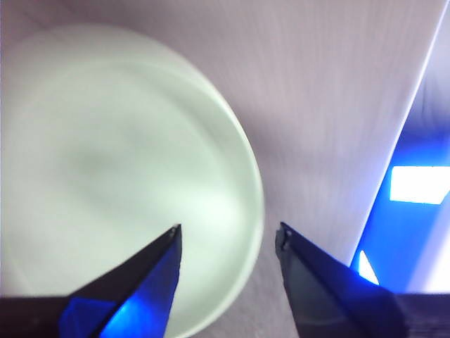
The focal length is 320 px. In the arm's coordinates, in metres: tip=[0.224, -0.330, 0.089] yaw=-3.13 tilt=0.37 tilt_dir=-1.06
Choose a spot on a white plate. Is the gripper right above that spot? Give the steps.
White plate: at (124, 146)
Going straight down, the gripper lands at: (251, 205)
Error right in the picture ≈ -0.088 m
Error up in the picture ≈ 0.040 m
Picture right, in the arm's axes = (cos(yaw), sin(yaw)) = (cos(-3.13), sin(-3.13)) = (-1.000, -0.012)
Picture up, in the arm's axes = (-sin(yaw), cos(yaw)) = (0.012, -1.000)
Move = error right × picture right + error up × picture up = -0.088 × (-1.000, -0.012) + 0.040 × (0.012, -1.000) = (0.088, -0.039) m
Target = tip + move = (0.224, -0.330) + (0.088, -0.039) = (0.312, -0.369) m
Distance to move = √(0.088² + (-0.039)²) = 0.096 m
Lined up (within 0.02 m)? 0.096 ≥ 0.02, so no
